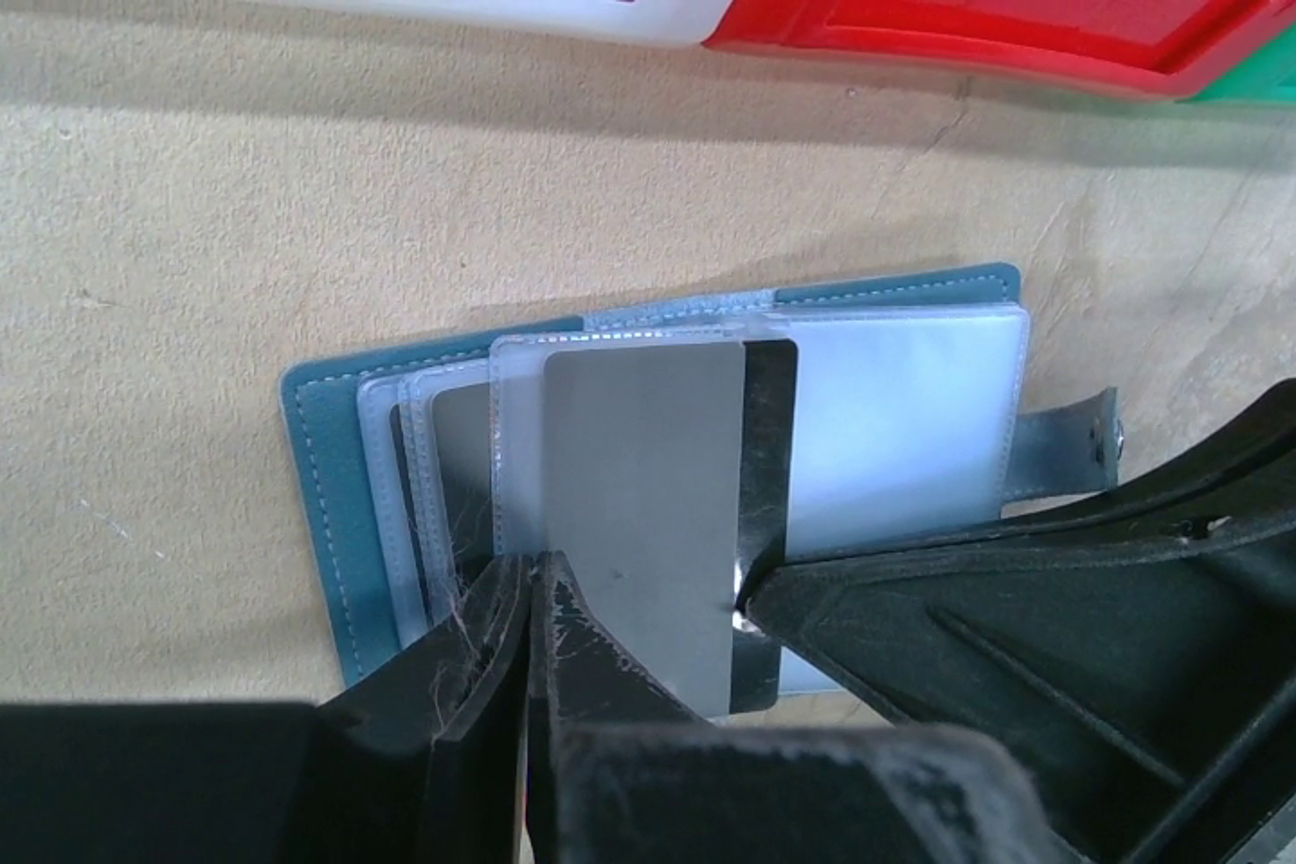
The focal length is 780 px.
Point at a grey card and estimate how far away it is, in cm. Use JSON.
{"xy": [641, 404], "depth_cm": 15.2}
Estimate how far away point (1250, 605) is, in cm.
13.5
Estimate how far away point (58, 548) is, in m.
0.129
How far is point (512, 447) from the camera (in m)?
0.147
